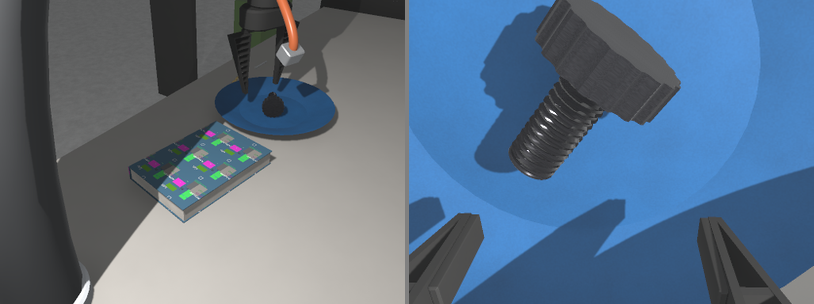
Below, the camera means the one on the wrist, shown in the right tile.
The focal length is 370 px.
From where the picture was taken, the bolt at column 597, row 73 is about 8.0 cm away.
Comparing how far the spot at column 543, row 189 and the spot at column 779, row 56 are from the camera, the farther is the spot at column 543, row 189.
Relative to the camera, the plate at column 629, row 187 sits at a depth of 14.0 cm.
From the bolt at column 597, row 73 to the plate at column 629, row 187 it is 6.8 cm.
